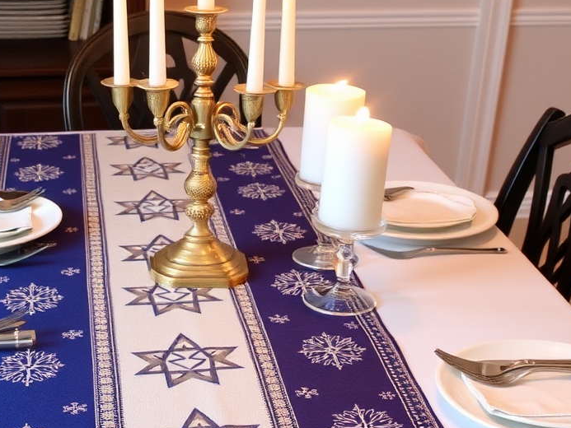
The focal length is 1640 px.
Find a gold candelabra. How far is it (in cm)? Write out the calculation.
Position in the image: (201, 132)
Endpoints: (197, 287), (203, 11)
Apparent span = sqrt((203 - 197)^2 + (287 - 11)^2) = 276 px
True span ≈ 34.8 cm
Depth = focal length * true span / apparent span = 1640 * 34.8 / 276 = 206.8 cm
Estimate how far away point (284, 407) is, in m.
1.792
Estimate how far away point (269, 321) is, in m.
1.975
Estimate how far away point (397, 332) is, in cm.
195.4
